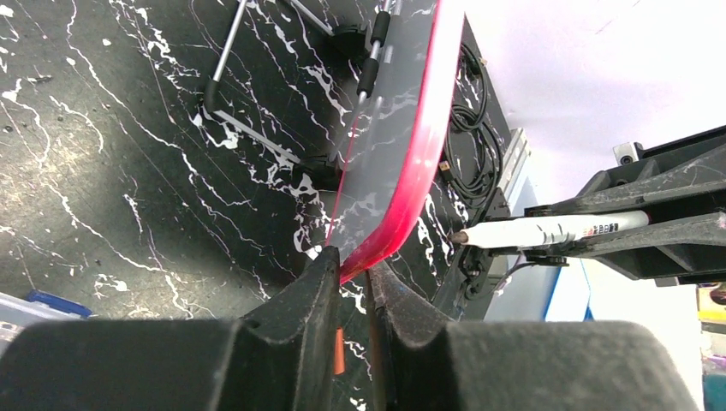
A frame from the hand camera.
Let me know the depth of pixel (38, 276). 20.9 centimetres
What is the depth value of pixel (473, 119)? 60.5 centimetres
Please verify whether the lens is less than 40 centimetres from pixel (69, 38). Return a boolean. true
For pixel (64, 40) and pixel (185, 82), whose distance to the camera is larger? pixel (185, 82)
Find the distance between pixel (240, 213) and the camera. 30.2 centimetres
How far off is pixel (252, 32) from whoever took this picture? 32.5 centimetres
